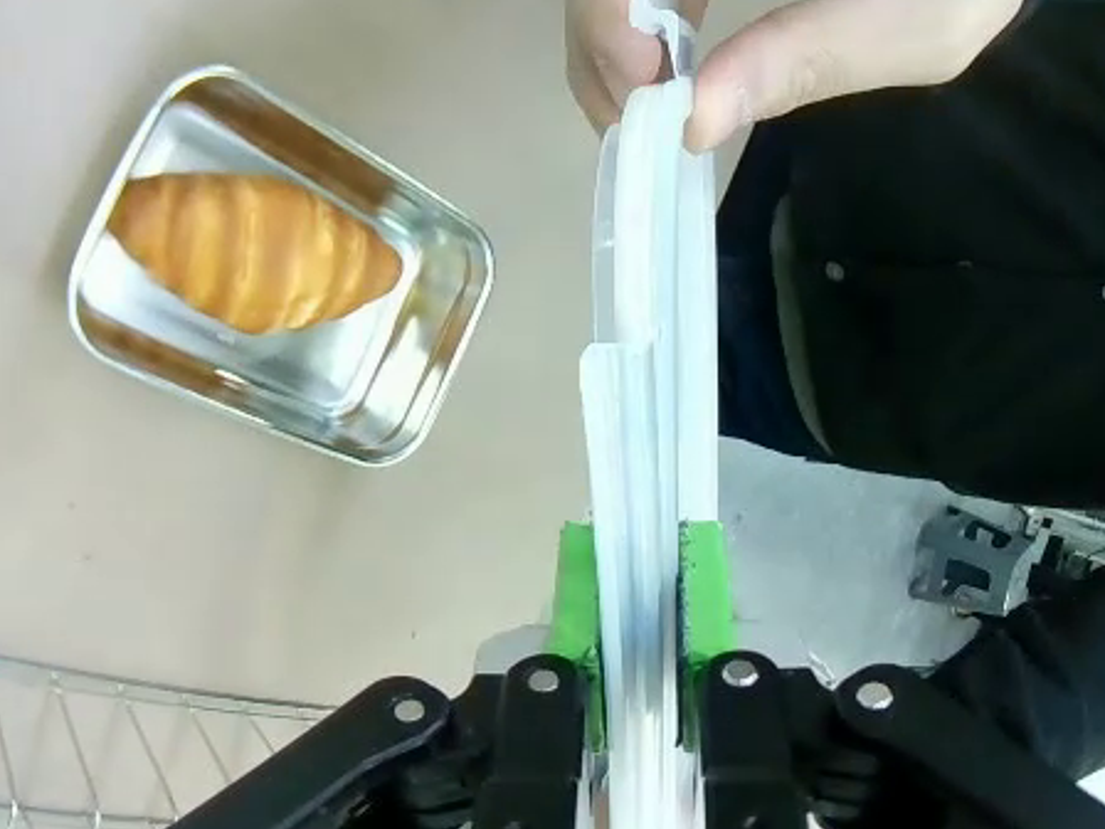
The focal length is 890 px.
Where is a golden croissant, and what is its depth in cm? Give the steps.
Position in the image: (260, 252)
Edge pixels: (218, 319), (288, 180)
Apparent size = √((288 - 218)² + (319 - 180)²) = 156 px
Real size ≈ 6.8 cm
Distance = focal length × real size / apparent size = 890 × 6.8 / 156 = 38.8 cm
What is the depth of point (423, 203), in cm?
41.6
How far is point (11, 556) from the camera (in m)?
0.34
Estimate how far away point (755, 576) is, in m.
2.41
